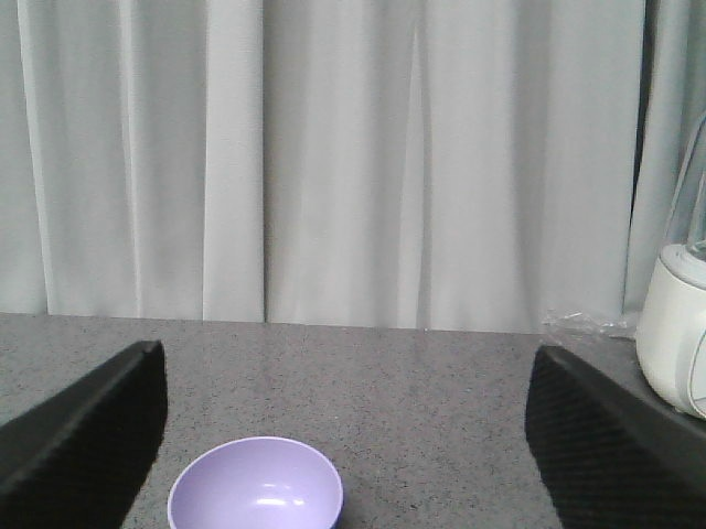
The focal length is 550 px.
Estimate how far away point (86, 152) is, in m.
0.781
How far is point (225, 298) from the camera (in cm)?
83.5
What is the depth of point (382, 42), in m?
0.744
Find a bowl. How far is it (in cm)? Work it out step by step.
Position in the image: (254, 482)
Opposite edges: (174, 482), (341, 482)
Apparent size = 341 - 174 = 167 px
Real size ≈ 13.3 cm
Distance from the camera = focal length * real size / apparent size = 550 * 13.3 / 167 = 43.8 cm
